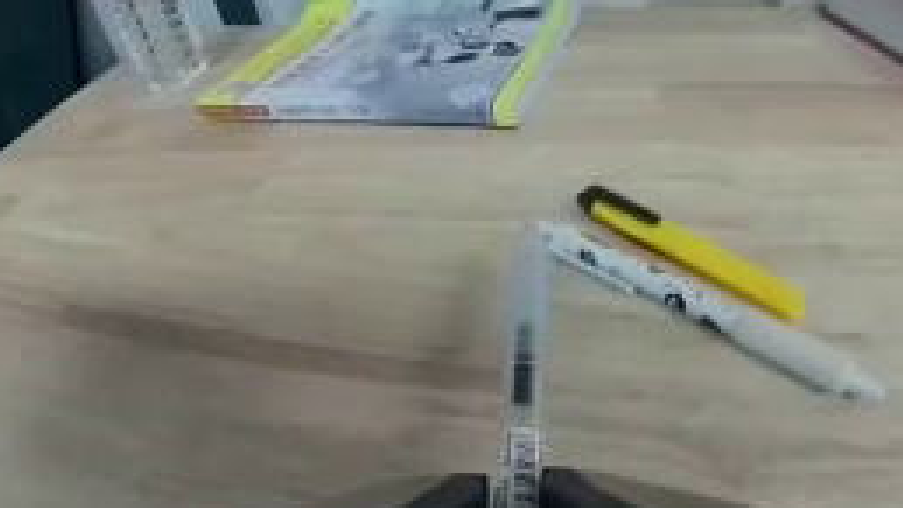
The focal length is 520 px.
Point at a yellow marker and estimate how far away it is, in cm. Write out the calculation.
Location: (607, 204)
Edge pixels: (578, 195), (804, 307)
Size in the image = sqrt((804 - 578)^2 + (307 - 195)^2) = 252 px
True size ≈ 10.5 cm
Depth = focal length * true size / size in the image = 520 * 10.5 / 252 = 21.7 cm
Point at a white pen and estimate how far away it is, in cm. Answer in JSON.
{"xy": [761, 334], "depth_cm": 16.9}
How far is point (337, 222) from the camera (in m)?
0.26
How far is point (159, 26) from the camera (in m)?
0.41
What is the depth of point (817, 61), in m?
0.33
